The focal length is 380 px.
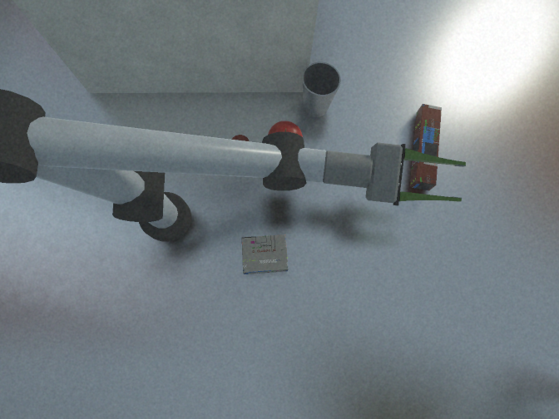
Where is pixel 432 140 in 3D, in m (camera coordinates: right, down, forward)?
(0.342, -0.153, 0.822)

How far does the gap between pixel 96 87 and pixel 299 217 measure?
0.523 meters

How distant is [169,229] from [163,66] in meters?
0.333

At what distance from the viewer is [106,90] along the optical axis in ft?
2.859

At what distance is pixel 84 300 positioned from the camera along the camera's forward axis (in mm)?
761

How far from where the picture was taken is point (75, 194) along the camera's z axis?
81.8cm

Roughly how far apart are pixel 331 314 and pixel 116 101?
659 millimetres

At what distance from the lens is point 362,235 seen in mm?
802

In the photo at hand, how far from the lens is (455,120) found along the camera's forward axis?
88.1 cm

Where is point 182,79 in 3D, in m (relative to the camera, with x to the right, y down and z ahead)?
(-0.205, -0.280, 0.838)

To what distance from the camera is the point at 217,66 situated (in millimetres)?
798

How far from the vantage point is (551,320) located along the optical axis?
75.8 centimetres

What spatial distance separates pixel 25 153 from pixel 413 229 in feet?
2.246

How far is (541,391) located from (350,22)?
3.075ft

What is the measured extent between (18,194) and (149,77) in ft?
1.159

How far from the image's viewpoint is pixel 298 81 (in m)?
0.854

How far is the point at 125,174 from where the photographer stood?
576 mm

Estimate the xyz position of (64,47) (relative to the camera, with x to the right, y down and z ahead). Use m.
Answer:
(-0.394, -0.299, 0.738)
